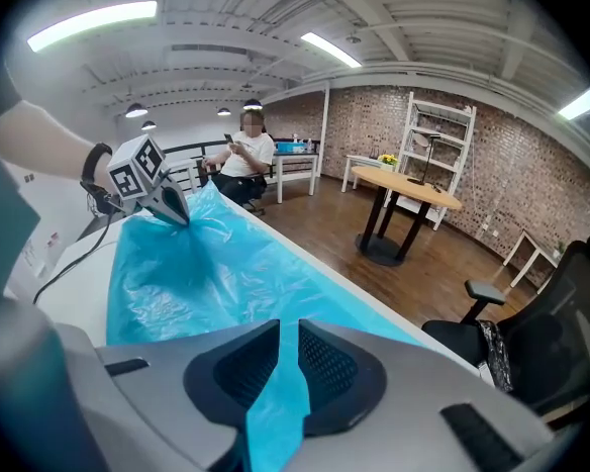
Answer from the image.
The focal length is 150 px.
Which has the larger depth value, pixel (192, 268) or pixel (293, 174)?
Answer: pixel (293, 174)
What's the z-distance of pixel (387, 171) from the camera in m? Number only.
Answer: 1.40
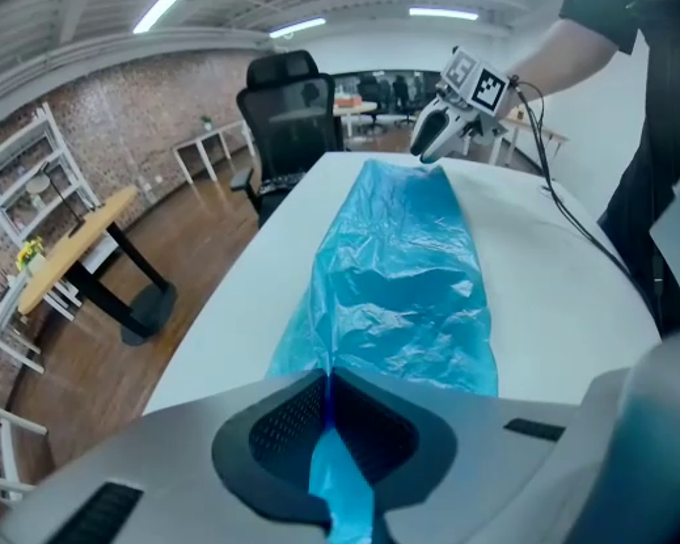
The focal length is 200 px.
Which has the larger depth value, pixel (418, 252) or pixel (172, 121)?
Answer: pixel (172, 121)
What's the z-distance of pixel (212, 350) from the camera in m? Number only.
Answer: 0.15
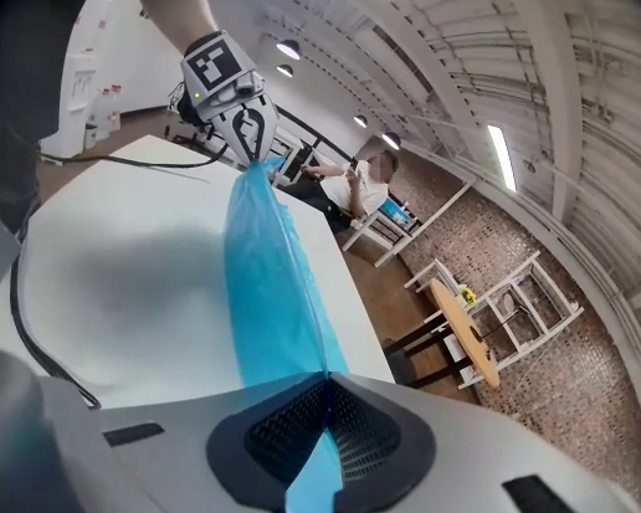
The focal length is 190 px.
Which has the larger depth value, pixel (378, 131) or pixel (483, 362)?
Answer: pixel (378, 131)
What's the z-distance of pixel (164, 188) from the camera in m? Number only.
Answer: 0.29
